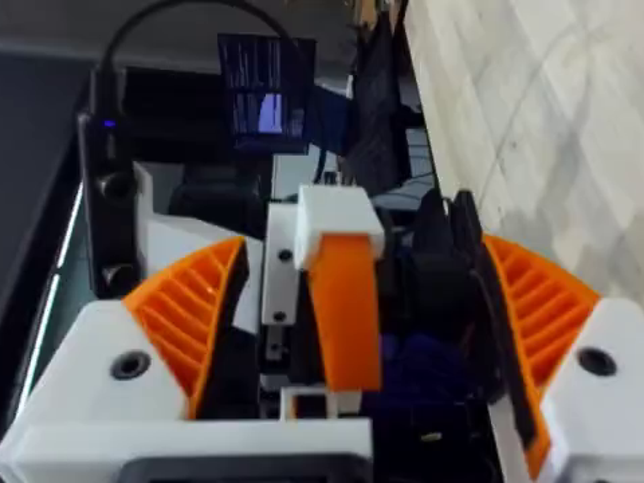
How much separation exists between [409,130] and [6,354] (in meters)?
1.991

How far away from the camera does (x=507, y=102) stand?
0.408 metres

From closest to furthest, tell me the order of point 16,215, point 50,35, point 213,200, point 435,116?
point 213,200
point 435,116
point 16,215
point 50,35

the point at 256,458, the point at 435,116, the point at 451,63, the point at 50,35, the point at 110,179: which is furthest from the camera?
the point at 50,35

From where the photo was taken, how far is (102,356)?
0.120 meters

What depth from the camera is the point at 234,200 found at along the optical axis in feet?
1.197

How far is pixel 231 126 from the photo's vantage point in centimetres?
211.8

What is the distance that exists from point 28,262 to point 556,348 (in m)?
2.535

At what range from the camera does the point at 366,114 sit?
44.11 inches

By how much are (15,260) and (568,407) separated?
254.1 centimetres

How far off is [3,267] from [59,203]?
18.03 inches

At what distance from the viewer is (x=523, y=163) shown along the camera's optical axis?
14.87 inches

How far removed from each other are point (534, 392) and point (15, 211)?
2709 mm

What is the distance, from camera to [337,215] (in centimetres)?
19.7

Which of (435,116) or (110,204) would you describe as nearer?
(110,204)

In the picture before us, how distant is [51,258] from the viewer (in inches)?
95.46

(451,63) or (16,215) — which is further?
(16,215)

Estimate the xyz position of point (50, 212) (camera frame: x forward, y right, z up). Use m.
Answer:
(2.439, -1.302, 0.140)

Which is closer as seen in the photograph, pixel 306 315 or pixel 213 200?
pixel 306 315

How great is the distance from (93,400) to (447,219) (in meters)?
0.469

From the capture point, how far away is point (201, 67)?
3080mm

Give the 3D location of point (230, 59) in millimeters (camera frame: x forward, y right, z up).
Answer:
(1852, -342, 682)

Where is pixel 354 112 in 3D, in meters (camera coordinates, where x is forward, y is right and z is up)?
(1.293, 0.088, 0.344)
